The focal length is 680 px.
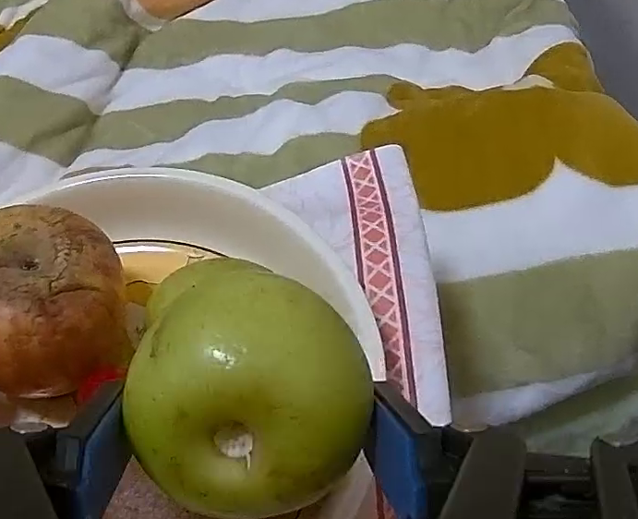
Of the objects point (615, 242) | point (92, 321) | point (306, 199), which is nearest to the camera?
point (92, 321)

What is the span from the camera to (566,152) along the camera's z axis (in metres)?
0.433

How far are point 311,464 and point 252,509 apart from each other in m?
0.015

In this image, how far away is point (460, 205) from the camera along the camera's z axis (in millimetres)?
439

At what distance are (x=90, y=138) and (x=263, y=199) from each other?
41.6 centimetres

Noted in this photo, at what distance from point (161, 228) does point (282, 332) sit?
0.602 ft

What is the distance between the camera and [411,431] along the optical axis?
0.110m

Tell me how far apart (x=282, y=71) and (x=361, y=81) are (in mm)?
92

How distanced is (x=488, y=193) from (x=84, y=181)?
260 millimetres

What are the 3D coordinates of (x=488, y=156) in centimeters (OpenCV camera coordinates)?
(11.4, -6.7, 44.7)

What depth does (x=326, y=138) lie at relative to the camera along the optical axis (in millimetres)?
516

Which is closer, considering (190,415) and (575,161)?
(190,415)

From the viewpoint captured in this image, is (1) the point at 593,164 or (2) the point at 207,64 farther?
(2) the point at 207,64

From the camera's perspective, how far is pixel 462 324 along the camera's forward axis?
0.423 m

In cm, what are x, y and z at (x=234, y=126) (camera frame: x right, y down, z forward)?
(-7.0, -11.2, 56.9)

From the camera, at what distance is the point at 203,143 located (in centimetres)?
55.6

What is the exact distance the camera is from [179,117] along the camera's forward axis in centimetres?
63.0

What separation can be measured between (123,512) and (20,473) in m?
0.119

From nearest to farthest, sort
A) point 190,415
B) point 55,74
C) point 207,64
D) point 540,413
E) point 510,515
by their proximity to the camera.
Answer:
point 510,515 < point 190,415 < point 540,413 < point 55,74 < point 207,64

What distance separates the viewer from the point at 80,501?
9.7 cm

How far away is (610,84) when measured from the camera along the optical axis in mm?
926

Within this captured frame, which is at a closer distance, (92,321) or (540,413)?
(92,321)

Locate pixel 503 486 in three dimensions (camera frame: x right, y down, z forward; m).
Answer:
(0.024, 0.029, 0.083)
